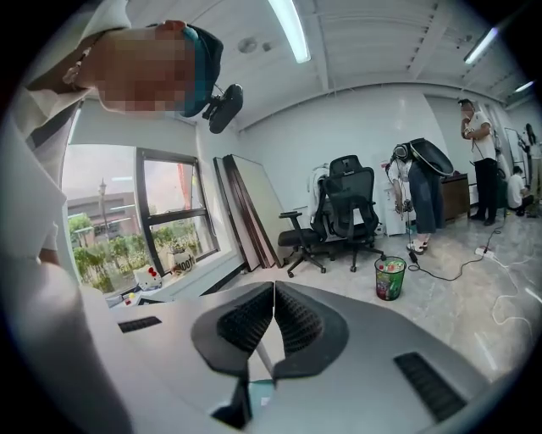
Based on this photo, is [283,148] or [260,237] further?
[283,148]

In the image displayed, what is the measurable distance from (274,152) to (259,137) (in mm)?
551

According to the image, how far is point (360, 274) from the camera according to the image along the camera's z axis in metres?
1.119

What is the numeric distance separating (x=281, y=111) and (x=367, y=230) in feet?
9.372

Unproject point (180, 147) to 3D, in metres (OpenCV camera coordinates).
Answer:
(-1.428, -1.060, 1.609)

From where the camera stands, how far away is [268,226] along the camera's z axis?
1.950 metres

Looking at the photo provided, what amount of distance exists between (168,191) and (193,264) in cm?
107.6

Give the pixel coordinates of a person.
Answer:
[423, 191]

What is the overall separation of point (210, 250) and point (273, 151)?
2301 mm

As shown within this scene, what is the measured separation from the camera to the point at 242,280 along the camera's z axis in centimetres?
163.6

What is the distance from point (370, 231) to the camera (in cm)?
115.1

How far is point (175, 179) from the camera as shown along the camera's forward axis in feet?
5.298

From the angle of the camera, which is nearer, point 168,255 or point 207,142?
point 168,255

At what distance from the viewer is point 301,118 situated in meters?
2.240

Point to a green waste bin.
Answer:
(390, 277)

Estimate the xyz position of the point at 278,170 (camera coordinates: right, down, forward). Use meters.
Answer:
(0.130, -0.946, 2.605)

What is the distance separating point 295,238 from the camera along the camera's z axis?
4.841ft

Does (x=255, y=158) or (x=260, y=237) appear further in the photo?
(x=255, y=158)

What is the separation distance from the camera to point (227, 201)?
1905 mm
